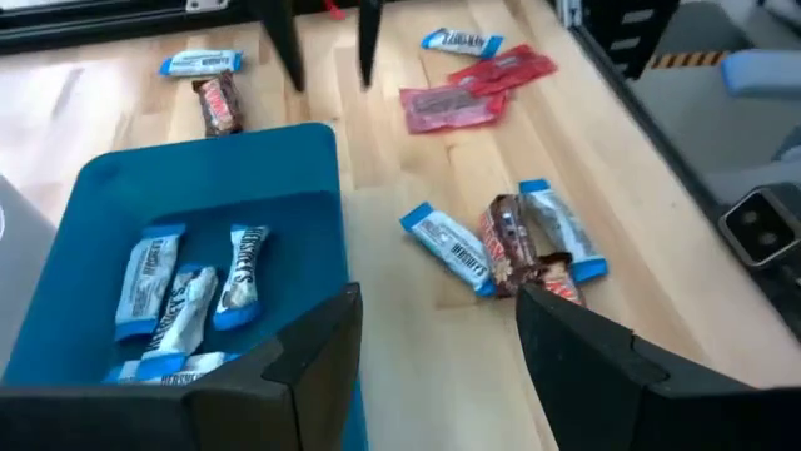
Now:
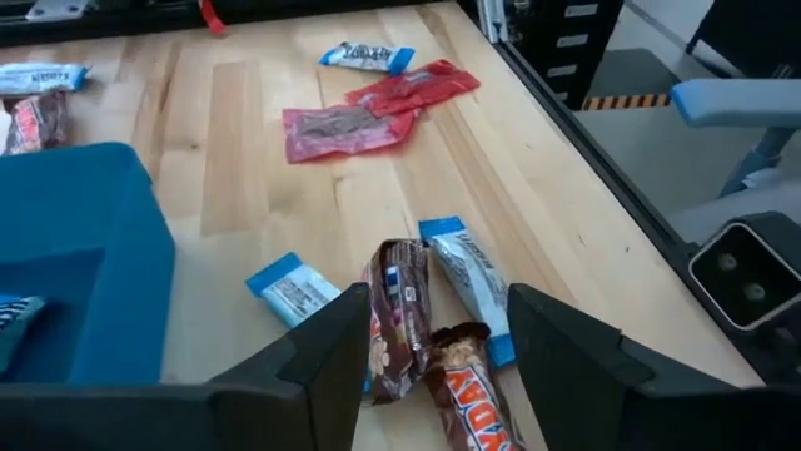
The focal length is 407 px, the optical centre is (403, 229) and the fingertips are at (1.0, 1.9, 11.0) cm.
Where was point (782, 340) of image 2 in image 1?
[785, 273]
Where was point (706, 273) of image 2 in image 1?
[734, 225]
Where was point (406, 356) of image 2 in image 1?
[524, 268]
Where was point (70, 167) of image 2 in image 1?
[287, 142]
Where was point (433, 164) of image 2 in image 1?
[522, 137]
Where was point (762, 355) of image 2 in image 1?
[770, 284]
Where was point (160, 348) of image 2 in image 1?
[344, 263]
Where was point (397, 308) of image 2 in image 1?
[514, 240]
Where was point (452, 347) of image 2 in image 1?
[551, 266]
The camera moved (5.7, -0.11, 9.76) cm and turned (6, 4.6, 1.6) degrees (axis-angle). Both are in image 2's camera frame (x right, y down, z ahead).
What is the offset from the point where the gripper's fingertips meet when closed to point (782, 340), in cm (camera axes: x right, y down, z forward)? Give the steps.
Match in image 1: (785, 273)
Lens distortion: small
Corrected for the turn = (785, 273) rotated by (-6, -4.6, -1.6) degrees = (734, 302)
Disparity in x = 734 - 782 = -48 px
Pixels from centre = 734 - 403 = 331 px
Depth = (focal length * move right - pixels from centre * move ahead) / disparity = (407 * 5.7 - 331 * 9.76) / (-48) = (2319.9 - 3230.56) / (-48) = -910.66 / (-48) = 19.0 cm
Right of the camera ~ 17.9 cm
Down from the camera ~ 5.2 cm
Offset = (right, down, depth) - fingertips = (17.9, 5.2, 19.0) - (1.0, 1.9, 11.0) = (16.9, 3.3, 8.0) cm
Between the fingers? no
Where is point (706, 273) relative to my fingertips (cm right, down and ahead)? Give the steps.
Match in image 1: (734, 225)
Lens distortion: small, but there's too little parallax to triangulate reliably
Estimated depth ~ 21.3 cm
Right of the camera ~ 16.1 cm
Down from the camera ~ 2.4 cm
Offset = (right, down, depth) - fingertips = (16.1, 2.4, 21.3) - (1.0, 1.9, 11.0) = (15.1, 0.5, 10.3) cm
Between the fingers? no
